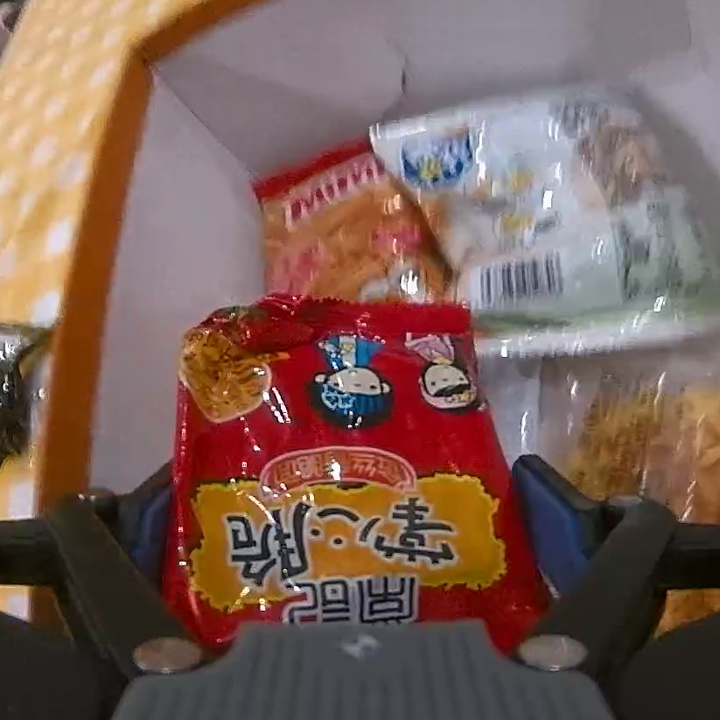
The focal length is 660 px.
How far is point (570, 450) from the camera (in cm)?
17.8
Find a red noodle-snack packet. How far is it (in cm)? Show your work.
Location: (339, 472)
Endpoints: (173, 469), (508, 474)
Size in pixels = √((508 − 173)² + (474 − 469)²) = 335 px
Actual size ≈ 6.1 cm
Depth = focal length × actual size / size in pixels = 660 × 6.1 / 335 = 12.0 cm
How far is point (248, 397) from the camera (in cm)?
12.4
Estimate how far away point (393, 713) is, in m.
0.048
